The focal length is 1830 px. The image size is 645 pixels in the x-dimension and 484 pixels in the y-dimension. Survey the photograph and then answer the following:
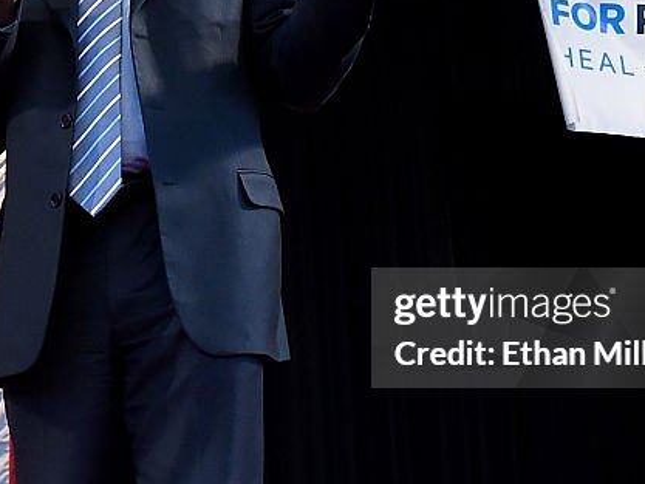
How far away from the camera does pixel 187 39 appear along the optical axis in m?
2.07

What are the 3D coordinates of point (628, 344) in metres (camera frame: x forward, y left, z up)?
(5.21, -0.86, -0.28)

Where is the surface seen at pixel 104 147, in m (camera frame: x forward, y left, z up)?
(2.02, 0.24, 0.10)

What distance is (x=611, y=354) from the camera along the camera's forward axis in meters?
5.19

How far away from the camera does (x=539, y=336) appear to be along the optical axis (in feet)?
16.8

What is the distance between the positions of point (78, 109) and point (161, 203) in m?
0.18

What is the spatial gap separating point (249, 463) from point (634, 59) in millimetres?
3281

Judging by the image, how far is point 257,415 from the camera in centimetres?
197

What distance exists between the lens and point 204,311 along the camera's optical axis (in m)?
1.93

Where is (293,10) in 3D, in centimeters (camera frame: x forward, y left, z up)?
(206, 3, 26)

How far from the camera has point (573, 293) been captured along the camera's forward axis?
5181 millimetres

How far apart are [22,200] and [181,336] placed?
249 millimetres

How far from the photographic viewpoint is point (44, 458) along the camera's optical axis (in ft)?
6.47

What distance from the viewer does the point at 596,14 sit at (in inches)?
197

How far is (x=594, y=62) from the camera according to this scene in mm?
4973

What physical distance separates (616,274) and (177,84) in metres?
3.37

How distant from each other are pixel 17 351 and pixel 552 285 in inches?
132

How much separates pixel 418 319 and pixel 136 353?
312cm
